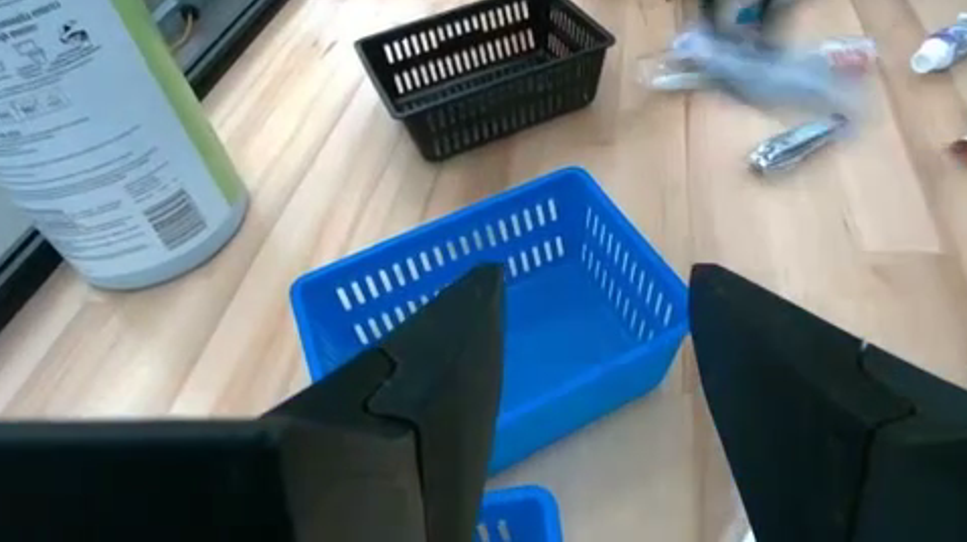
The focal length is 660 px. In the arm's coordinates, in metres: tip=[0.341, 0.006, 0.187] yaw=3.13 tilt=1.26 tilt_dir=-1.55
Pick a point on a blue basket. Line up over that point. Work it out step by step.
Blue basket: pixel (597, 298)
Spot straight below the gripper: below the picture
Error right in the picture ≈ 0.001 m
Error up in the picture ≈ 0.160 m
Picture right, in the arm's axes = (cos(yaw), sin(yaw)) = (cos(3.13), sin(3.13)) = (-1.000, 0.012)
Picture up, in the arm's axes = (-sin(yaw), cos(yaw)) = (-0.012, -1.000)
Move = error right × picture right + error up × picture up = 0.001 × (-1.000, 0.012) + 0.160 × (-0.012, -1.000) = (-0.003, -0.160) m
New position = tip + move = (0.341, 0.006) + (-0.003, -0.160) = (0.338, -0.154) m
Length of the move = √((-0.003)² + (-0.160)²) = 0.160 m
Already lined up (within 0.02 m)? 0.160 ≥ 0.02, so no
